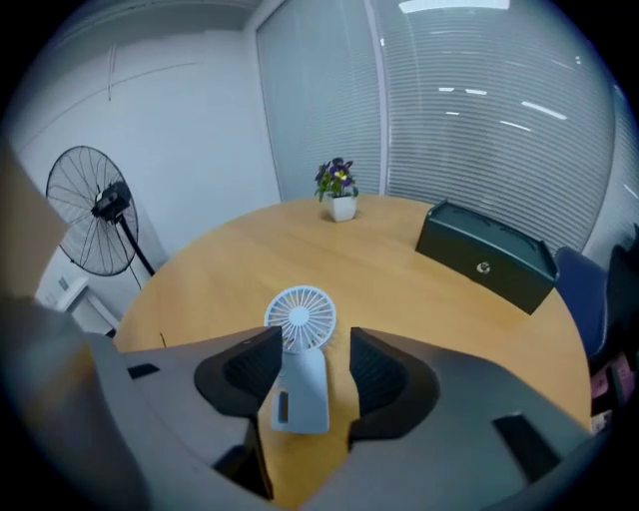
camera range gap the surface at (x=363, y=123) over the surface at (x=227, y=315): 44cm
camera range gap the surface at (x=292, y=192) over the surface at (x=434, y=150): 88cm
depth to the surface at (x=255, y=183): 141cm
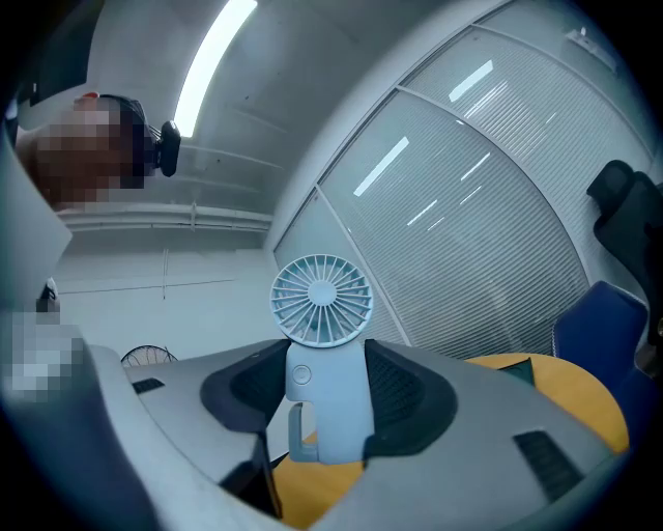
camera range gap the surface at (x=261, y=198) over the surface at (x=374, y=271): 127cm
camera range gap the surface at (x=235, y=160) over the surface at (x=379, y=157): 89cm
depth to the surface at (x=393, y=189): 94cm
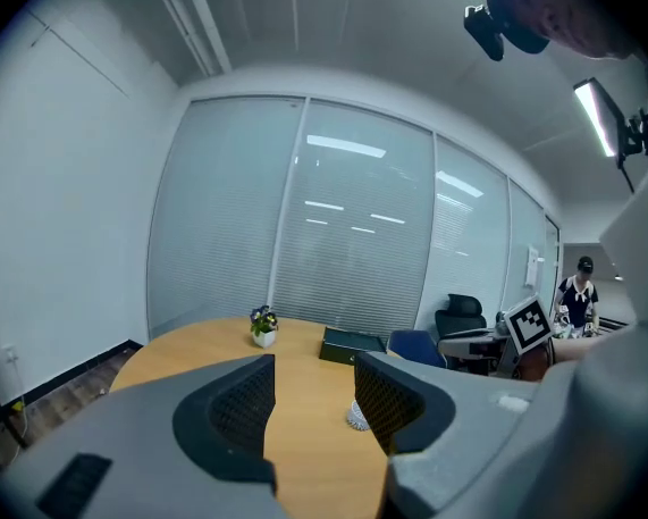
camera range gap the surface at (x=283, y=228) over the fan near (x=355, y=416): 80cm
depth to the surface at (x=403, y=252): 119cm
